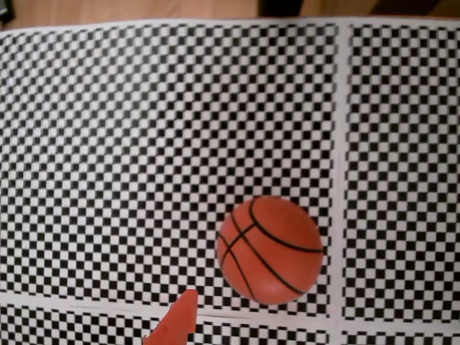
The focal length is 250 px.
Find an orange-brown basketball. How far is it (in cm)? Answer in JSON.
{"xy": [269, 240], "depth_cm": 12.0}
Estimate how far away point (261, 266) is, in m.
0.118
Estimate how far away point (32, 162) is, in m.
0.187
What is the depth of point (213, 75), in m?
0.178
